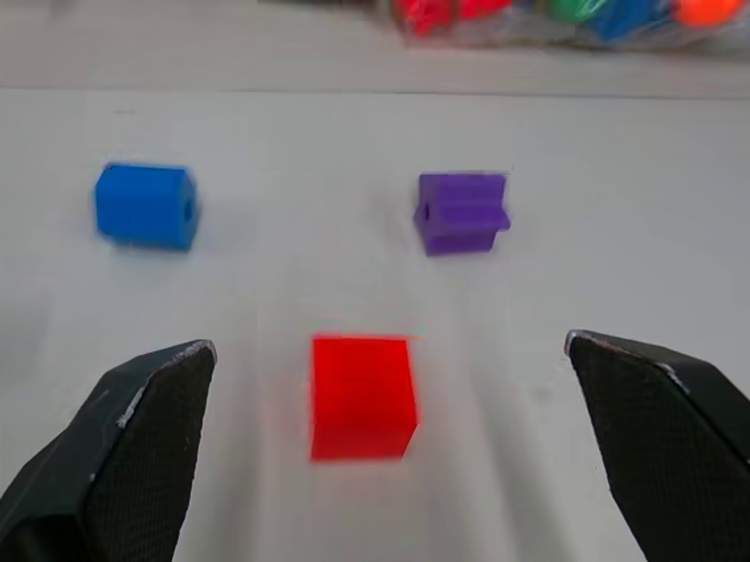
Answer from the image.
Input: If the photo is trimmed a little at a time from the top, which of the red block near (363, 396) or the blue block near (146, 207) gets cut off first?
Output: The blue block
Input: With image rows numbered from the top starting at zero, is the row number of the blue block near (146, 207) smaller than that of the red block near (363, 396)?
Output: Yes
Input: If a robot mixed up left and right and fetched what it thought was the right one of the purple block near (460, 212) and the blue block near (146, 207) in this image, which would it bring, the blue block near (146, 207) or the purple block near (460, 212)?
Output: The blue block
Input: In a mirror-image copy of this photo, is the purple block near (460, 212) to the right or left of the blue block near (146, 207)?
Output: Left
